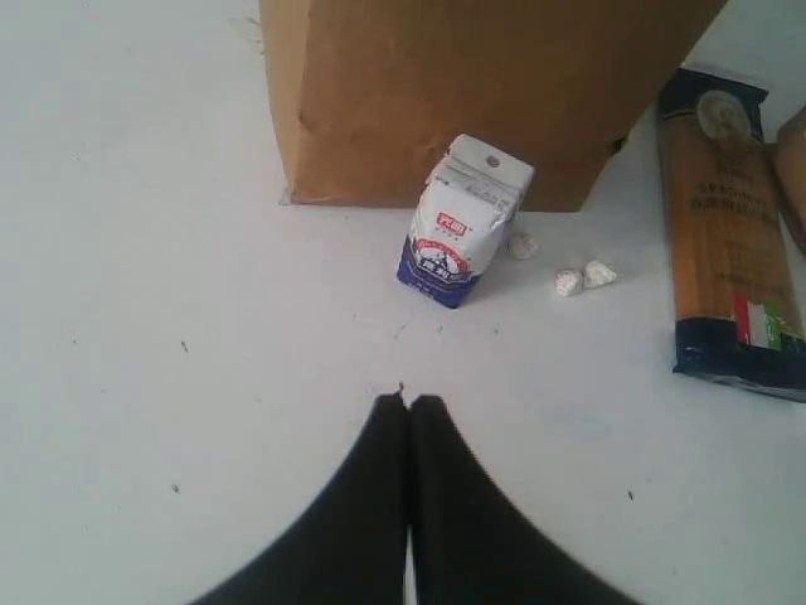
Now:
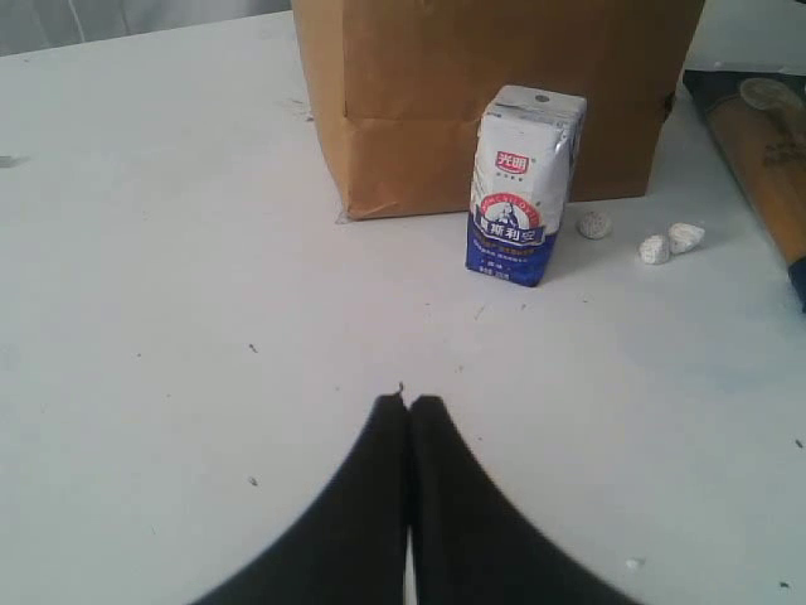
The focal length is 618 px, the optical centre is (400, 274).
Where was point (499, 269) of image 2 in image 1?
[426, 290]
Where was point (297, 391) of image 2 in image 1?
[223, 401]
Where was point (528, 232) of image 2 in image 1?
[456, 275]
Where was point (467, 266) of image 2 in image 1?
[398, 277]
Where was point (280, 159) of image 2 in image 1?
[230, 105]
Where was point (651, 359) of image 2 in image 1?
[537, 401]
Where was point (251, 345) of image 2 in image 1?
[183, 343]
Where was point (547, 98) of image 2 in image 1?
[497, 162]
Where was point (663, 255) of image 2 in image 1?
[574, 290]
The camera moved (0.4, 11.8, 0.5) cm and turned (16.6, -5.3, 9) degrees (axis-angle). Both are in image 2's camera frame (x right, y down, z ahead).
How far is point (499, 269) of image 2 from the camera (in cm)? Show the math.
In image 1: (426, 290)
Lens distortion: small
Without the rotation = (426, 290) rotated by (-16.6, 5.3, -9) degrees = (504, 467)
Shift in y = 467 − 269 = 198 px
Pixels from centre = 467 − 274 = 193 px
Depth = (focal length × move down − pixels from centre × move ahead) / shift = (618 × 11.8 − 193 × 0.5) / 198 = (7292.4 − 96.5) / 198 = 7195.9 / 198 = 36.3 cm
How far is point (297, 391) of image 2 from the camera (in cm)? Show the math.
In image 1: (223, 401)
Lens distortion: small
Without the rotation = (223, 401) rotated by (-16.6, 5.3, -9) degrees = (306, 625)
Shift in y = 625 − 391 = 234 px
Pixels from centre = 625 − 274 = 351 px
Depth = (focal length × move down − pixels from centre × move ahead) / shift = (618 × 11.8 − 351 × 0.5) / 234 = (7292.4 − 175.5) / 234 = 7116.9 / 234 = 30.4 cm
